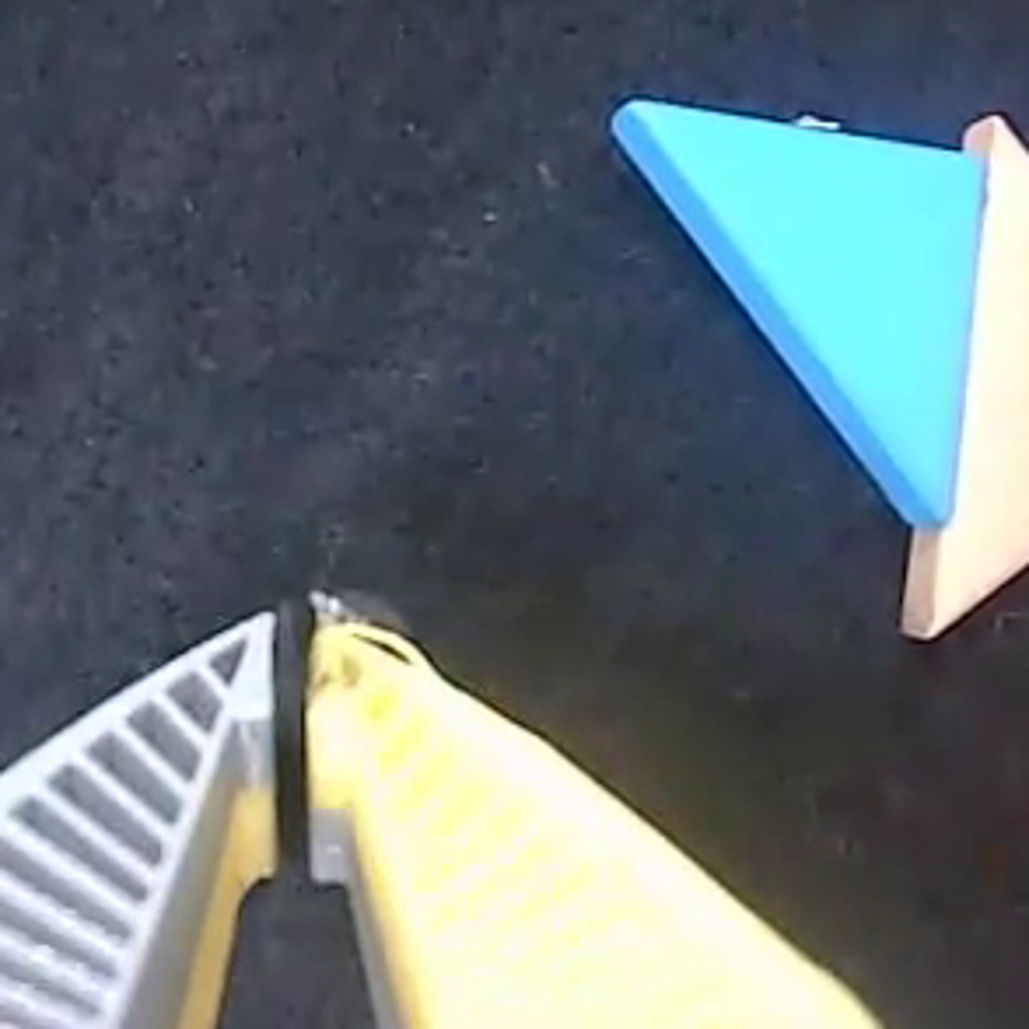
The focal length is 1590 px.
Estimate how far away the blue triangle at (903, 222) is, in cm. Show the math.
Actual size ≈ 2.5 cm
Edge pixels: (764, 328), (979, 166)
Size in pixels = sqrt((979 - 764)^2 + (328 - 166)^2) = 269 px
Depth = focal length * actual size / size in pixels = 1590 * 2.5 / 269 = 14.8 cm
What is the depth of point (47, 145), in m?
0.154
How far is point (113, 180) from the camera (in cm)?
15.5
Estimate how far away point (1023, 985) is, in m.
0.153
